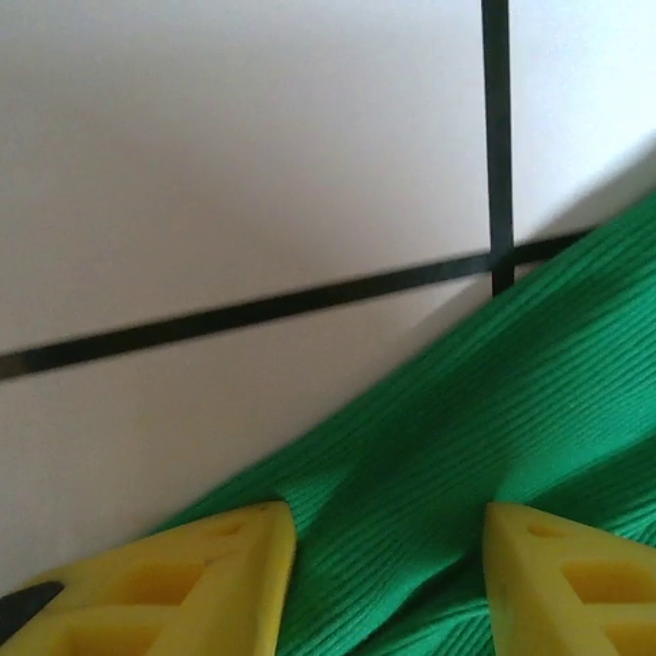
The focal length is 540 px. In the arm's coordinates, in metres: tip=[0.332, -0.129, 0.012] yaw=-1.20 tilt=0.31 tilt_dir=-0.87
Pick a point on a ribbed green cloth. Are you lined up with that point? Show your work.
Ribbed green cloth: at (627, 395)
Where the gripper would land: (382, 528)
Offset right in the image ~ 0.040 m
Offset up in the image ~ 0.023 m
Image right, in the arm's axes = (cos(yaw), sin(yaw)) = (cos(-1.20), sin(-1.20)) = (0.362, -0.932)
Image up, in the arm's axes = (-sin(yaw), cos(yaw)) = (0.932, 0.362)
Move = offset right * image right + offset up * image up = 0.040 * (0.362, -0.932) + 0.023 * (0.932, 0.362) = (0.036, -0.029) m
New position = tip + move = (0.332, -0.129) + (0.036, -0.029) = (0.368, -0.158) m
Distance to move = sqrt(0.036**2 + (-0.029)**2) = 0.046 m
Lined up (within 0.02 m)? 0.046 >= 0.02, so no
